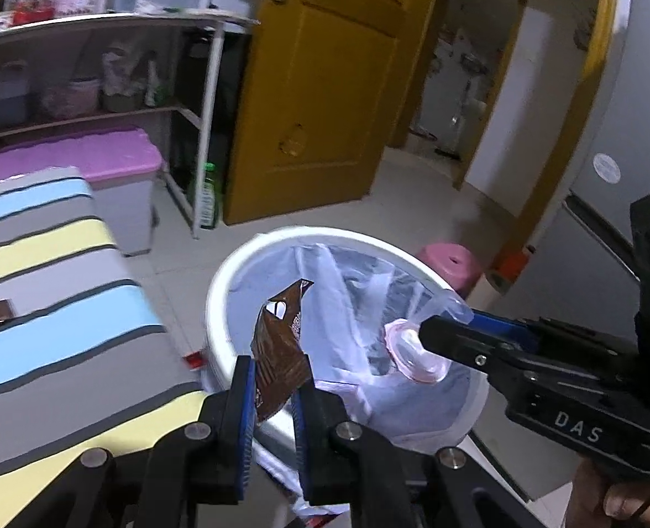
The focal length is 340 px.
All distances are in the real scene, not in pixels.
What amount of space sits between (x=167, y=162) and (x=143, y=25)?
0.656m

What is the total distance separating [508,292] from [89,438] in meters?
0.765

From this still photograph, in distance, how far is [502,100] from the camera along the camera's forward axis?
6.544 feet

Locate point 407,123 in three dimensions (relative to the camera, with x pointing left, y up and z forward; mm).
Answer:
(-765, 1237, 2789)

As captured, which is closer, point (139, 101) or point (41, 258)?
point (41, 258)

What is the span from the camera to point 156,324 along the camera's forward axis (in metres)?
0.211

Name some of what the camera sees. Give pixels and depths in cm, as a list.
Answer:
- round white bin (224, 289): 24.6 cm

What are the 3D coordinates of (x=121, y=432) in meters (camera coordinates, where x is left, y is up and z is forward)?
(0.107, -0.092, 0.143)

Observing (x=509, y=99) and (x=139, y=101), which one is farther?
(x=509, y=99)

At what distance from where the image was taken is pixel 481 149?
225.7 centimetres

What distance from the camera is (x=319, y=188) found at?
1.431 metres

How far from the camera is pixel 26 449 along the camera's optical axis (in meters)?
0.107

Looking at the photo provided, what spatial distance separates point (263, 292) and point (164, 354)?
0.441ft

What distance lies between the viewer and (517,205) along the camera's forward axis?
2193mm

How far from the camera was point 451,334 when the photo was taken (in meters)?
0.150

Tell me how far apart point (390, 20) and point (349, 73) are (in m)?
0.305

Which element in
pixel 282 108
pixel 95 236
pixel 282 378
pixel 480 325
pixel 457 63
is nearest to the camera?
pixel 282 378

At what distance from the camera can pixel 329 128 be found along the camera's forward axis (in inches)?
49.28
